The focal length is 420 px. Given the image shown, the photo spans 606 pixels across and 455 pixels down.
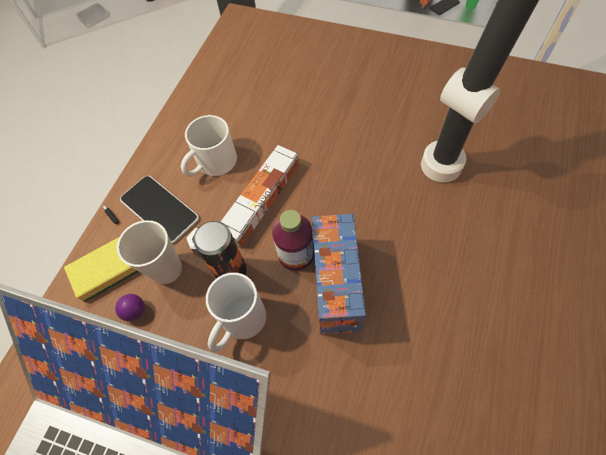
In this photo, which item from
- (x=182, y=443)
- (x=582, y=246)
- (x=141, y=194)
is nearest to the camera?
(x=182, y=443)

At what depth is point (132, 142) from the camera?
1777mm

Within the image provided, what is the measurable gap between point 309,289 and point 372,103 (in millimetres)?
412

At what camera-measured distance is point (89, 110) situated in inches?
73.72

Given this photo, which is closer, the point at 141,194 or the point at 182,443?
the point at 182,443

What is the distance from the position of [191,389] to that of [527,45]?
2.083 meters

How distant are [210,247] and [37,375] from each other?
29.4 cm

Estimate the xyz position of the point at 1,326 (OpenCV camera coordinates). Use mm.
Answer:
(-1021, 336, 1437)

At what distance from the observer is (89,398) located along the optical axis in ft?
1.865

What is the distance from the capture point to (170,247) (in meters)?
0.637

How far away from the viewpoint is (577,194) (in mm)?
739

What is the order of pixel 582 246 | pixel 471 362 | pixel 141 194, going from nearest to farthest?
pixel 471 362, pixel 582 246, pixel 141 194

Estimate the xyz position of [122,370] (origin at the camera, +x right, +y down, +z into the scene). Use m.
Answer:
(-0.219, 0.174, 0.513)

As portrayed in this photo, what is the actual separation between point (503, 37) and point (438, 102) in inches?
12.68

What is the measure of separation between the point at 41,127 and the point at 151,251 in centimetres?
151.9

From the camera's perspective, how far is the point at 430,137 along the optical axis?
0.812 m

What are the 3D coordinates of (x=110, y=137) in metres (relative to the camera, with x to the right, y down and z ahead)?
(-0.811, -0.380, 1.796)

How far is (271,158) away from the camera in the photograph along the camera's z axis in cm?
76.4

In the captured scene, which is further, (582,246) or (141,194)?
(141,194)

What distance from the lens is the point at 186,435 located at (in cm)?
54.4

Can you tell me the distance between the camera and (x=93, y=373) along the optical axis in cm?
53.5

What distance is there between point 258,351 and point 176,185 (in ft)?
1.137
